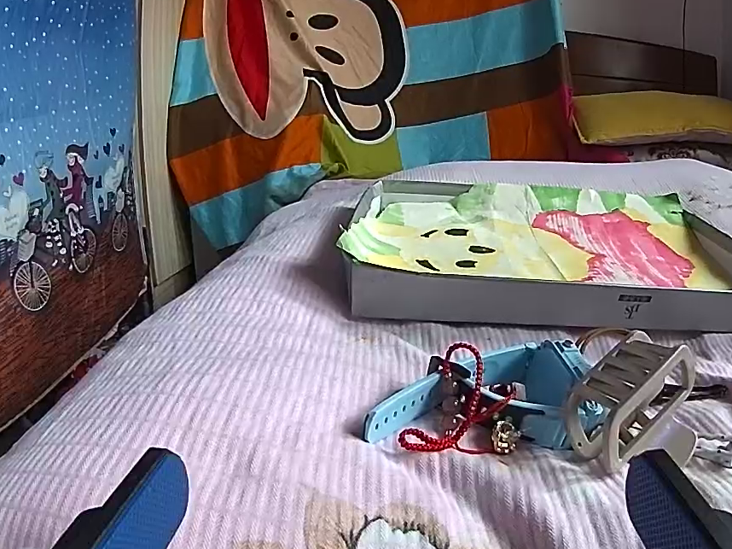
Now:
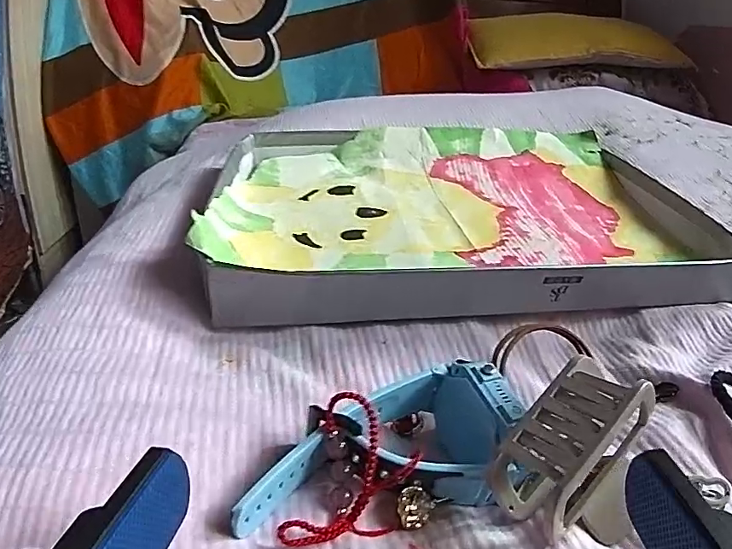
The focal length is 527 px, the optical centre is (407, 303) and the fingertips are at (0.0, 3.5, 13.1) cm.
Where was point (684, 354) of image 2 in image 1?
out of view
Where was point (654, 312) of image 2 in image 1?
[714, 336]
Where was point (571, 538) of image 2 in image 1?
[623, 470]
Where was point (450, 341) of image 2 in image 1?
[540, 341]
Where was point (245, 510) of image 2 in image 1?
[379, 414]
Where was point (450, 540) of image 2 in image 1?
[530, 461]
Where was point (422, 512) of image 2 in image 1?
[510, 441]
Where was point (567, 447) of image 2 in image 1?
[622, 386]
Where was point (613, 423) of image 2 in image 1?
[660, 370]
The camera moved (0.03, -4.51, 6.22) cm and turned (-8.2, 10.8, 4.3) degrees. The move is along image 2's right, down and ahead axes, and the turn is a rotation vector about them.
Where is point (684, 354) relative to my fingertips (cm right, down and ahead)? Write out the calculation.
Match in image 1: out of view, so can't triangulate
Depth by eye ≈ 26.9 cm
Right of the camera ≈ 15.8 cm
Down from the camera ≈ 2.9 cm
From the fingertips = (right, down, depth) − fingertips = (15.8, 2.9, 26.9) − (0.0, 3.5, 13.1) = (15.8, -0.6, 13.8) cm
Between the fingers? no
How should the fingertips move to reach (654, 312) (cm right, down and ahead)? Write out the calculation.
Match in image 1: (714, 336)
Lens distortion: large, but it has little effect on this depth
Without the rotation = (714, 336) rotated by (8.2, -10.8, -4.3) degrees = (592, 243)
Shift in y = 243 − 312 = -69 px
Pixels from centre = 243 − 303 = -60 px
Depth = (focal length × move down − pixels from centre × move ahead) ÷ shift = (527 × (-4.51) − (-60) × 6.22) ÷ (-69) = (-2376.77 − (-373.2)) ÷ (-69) = -2003.57 ÷ (-69) = 29.0 cm
Right of the camera ≈ 14.7 cm
Down from the camera ≈ 0.5 cm
From the fingertips = (right, down, depth) − fingertips = (14.7, 0.5, 29.0) − (0.0, 3.5, 13.1) = (14.7, -3.0, 15.9) cm
Between the fingers? no
